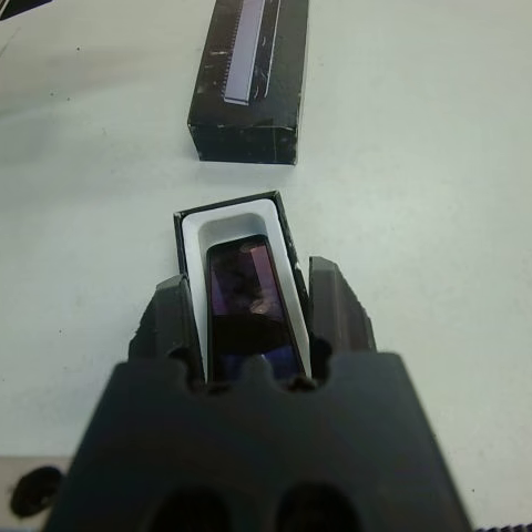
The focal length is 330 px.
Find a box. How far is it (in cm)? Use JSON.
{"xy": [246, 104], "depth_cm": 15.7}
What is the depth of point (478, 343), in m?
0.14
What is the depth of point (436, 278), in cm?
14.9
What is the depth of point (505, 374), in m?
0.13
